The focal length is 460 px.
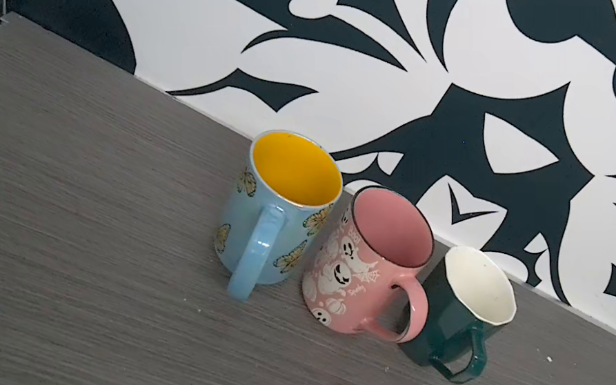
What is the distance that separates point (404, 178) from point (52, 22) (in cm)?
44.3

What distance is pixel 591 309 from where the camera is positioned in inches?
26.73

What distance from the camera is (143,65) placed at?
60.9 cm

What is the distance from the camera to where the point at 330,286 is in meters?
0.421

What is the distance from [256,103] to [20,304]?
32.5 centimetres

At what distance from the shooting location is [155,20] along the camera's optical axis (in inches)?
22.56

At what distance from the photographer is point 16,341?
0.355m

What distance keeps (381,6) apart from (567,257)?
17.11 inches

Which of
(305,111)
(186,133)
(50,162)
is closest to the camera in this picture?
(50,162)

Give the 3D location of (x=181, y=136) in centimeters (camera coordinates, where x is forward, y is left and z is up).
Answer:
(55.1, 13.1, 5.6)

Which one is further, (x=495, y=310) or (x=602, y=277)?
(x=602, y=277)

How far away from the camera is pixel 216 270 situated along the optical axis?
452 millimetres

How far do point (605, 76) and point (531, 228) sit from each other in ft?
0.722

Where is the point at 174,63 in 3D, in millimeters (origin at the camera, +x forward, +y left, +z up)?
(598, 148, 140)

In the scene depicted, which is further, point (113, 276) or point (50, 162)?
point (50, 162)

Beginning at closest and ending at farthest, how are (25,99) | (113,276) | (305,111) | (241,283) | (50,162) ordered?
1. (241,283)
2. (113,276)
3. (50,162)
4. (25,99)
5. (305,111)

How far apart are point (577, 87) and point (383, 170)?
0.256 m

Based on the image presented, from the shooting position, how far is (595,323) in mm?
675

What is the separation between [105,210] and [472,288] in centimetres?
34.8

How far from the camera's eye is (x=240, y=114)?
0.617 m

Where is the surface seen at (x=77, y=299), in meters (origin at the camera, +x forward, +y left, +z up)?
(0.389, 0.169, -0.078)

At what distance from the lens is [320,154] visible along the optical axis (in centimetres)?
43.7

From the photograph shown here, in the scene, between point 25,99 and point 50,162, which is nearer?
point 50,162
